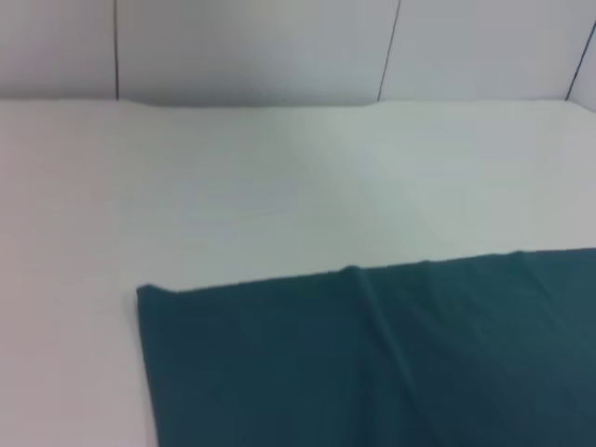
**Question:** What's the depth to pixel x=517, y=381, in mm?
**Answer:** 424 mm

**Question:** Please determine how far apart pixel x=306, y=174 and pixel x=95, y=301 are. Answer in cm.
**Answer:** 29.8 cm

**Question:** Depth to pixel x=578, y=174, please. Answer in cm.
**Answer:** 75.3 cm

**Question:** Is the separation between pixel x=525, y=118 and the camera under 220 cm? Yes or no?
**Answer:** yes

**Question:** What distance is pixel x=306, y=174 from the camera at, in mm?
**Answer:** 656 mm

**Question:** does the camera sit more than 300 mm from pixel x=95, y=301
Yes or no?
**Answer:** yes

